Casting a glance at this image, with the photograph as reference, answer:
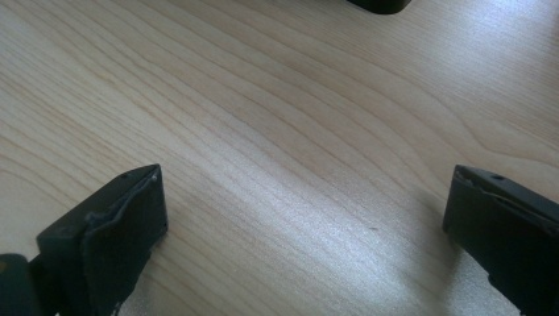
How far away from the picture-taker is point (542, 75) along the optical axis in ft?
0.423

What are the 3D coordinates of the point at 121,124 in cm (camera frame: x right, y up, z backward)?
(-6.5, 1.4, -11.8)

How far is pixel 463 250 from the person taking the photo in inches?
3.78

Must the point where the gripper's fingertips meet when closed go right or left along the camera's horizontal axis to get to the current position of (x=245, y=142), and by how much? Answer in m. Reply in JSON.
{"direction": "left", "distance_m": 0.022}

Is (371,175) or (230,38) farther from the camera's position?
(230,38)

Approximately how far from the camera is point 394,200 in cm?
10.3

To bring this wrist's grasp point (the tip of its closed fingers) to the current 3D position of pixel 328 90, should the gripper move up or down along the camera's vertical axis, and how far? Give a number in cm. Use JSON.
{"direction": "up", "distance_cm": 3.8}

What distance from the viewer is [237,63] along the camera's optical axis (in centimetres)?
13.2

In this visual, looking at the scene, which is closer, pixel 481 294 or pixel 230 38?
pixel 481 294

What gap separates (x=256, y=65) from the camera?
0.432ft

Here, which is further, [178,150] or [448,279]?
[178,150]

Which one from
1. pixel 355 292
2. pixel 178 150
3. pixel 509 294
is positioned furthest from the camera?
pixel 178 150

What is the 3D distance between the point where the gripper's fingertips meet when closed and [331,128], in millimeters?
25

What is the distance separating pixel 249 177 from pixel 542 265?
0.271 feet

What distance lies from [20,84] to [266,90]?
0.110 meters

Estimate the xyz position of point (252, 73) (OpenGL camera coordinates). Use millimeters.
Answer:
(-12, 39, -130)

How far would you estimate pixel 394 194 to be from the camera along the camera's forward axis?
104 mm

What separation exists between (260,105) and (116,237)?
7.6cm

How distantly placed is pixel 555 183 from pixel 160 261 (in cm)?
14.6

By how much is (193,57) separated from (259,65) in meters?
0.031

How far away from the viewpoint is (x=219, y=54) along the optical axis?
0.134 metres

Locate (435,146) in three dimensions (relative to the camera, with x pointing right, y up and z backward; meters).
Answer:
(0.062, 0.005, -0.113)

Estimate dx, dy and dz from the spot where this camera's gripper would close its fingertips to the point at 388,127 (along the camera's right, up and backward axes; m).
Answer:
(0.036, 0.021, -0.004)

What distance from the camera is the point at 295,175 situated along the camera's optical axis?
0.353 ft

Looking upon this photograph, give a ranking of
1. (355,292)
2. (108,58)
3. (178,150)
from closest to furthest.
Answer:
(355,292) → (178,150) → (108,58)

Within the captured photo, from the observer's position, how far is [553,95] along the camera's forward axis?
0.124m

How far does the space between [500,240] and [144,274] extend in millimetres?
101
